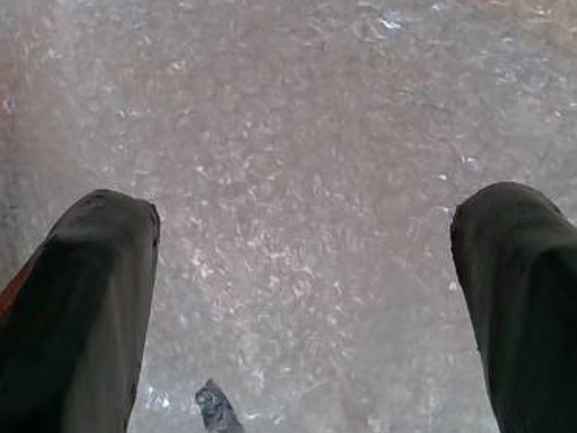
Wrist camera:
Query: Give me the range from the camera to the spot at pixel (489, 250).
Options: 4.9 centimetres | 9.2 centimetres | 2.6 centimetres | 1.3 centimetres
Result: 9.2 centimetres
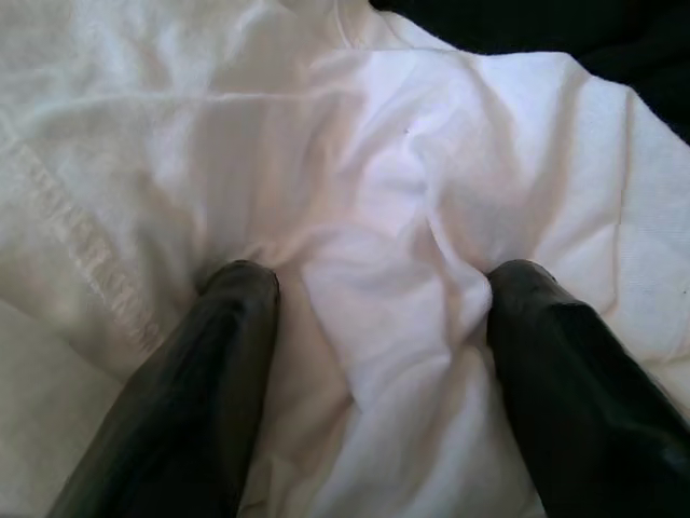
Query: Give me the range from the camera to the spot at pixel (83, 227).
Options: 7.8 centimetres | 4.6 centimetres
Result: 7.8 centimetres
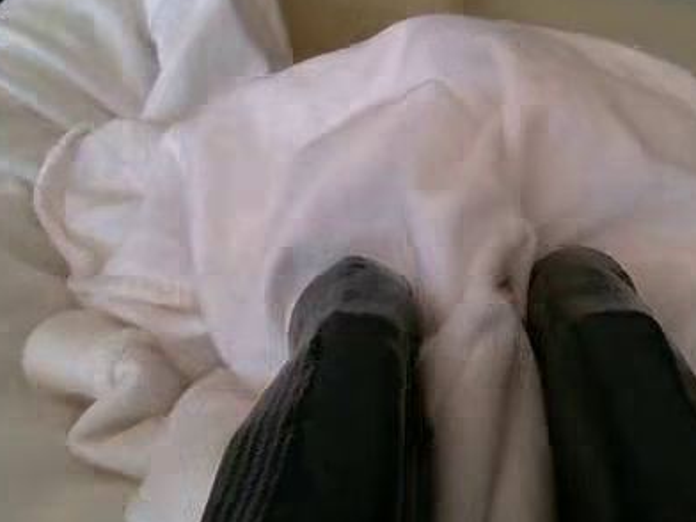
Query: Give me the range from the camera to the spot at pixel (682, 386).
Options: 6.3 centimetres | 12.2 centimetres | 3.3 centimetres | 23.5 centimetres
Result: 6.3 centimetres
